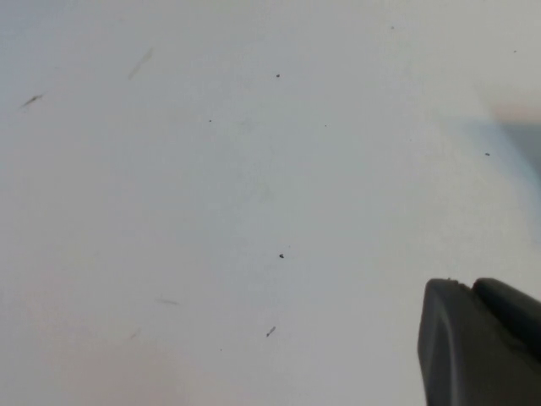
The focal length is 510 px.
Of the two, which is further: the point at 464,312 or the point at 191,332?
the point at 191,332

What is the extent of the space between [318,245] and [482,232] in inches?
3.99

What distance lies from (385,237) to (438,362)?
228 mm

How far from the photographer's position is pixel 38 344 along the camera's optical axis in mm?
295

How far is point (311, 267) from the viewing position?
0.313 metres

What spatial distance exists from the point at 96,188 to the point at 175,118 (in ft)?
0.303

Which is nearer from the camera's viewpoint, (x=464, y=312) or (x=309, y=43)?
(x=464, y=312)

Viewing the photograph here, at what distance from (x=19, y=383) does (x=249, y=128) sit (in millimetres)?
241

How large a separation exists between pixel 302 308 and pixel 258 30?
1.058 feet

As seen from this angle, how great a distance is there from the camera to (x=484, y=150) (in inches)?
14.52

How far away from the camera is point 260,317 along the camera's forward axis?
292 mm

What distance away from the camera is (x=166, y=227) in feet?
1.144

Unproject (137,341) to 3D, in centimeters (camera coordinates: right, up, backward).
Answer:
(-7.3, -7.4, -28.9)

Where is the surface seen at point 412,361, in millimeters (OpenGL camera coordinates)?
(75, -78, -265)

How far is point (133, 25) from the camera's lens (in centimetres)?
54.1

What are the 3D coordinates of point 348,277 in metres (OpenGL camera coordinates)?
(0.049, -0.040, -0.305)

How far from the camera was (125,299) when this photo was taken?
0.310 m

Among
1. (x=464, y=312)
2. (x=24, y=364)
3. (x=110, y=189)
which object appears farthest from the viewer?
(x=110, y=189)

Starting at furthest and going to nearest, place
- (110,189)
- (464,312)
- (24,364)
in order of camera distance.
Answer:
(110,189) > (24,364) > (464,312)

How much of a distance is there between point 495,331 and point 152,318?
24.0cm

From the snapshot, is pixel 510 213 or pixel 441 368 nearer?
pixel 441 368

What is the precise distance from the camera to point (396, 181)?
14.06 inches

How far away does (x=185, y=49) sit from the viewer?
50.1 cm
